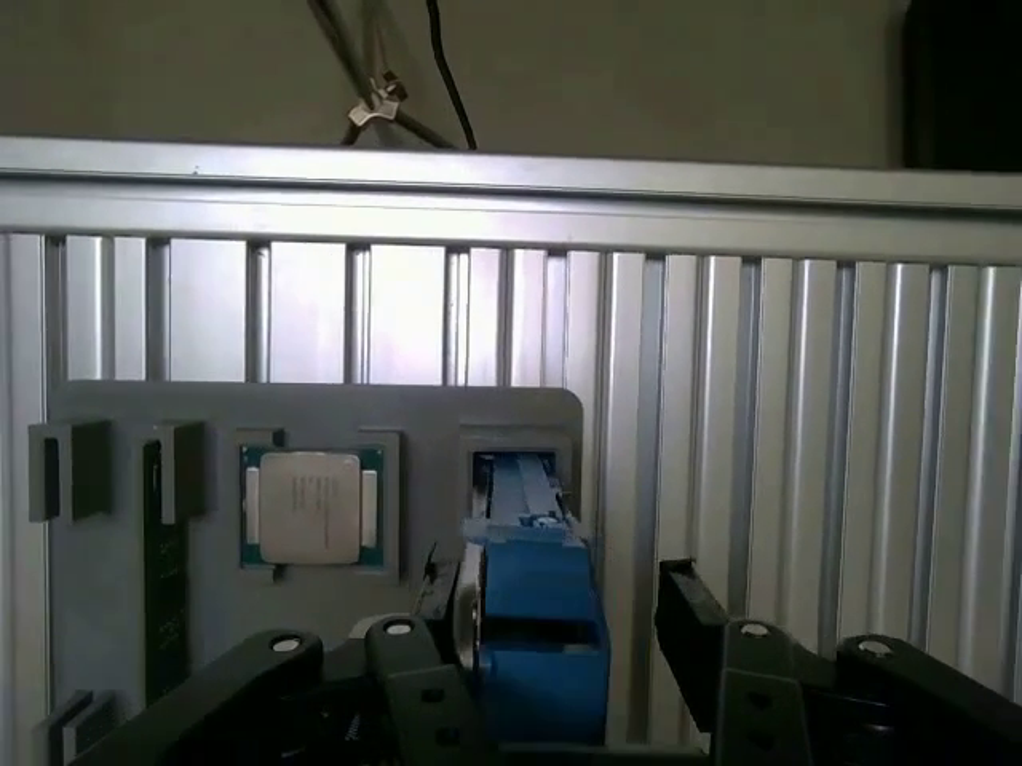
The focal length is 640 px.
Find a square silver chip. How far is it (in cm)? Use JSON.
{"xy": [310, 490], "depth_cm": 23.3}
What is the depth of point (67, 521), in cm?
22.2
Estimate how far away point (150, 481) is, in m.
0.221
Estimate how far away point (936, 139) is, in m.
0.991
